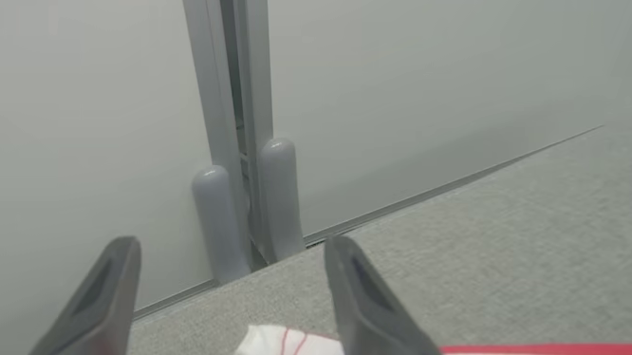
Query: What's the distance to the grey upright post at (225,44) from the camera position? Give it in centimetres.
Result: 40 cm
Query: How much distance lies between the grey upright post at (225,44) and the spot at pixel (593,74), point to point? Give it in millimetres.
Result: 526 mm
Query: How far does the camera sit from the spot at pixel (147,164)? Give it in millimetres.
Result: 406 mm
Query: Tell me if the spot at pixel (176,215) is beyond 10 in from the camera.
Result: yes
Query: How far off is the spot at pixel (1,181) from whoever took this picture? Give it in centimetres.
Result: 34 cm
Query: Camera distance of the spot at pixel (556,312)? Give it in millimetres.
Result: 178 mm
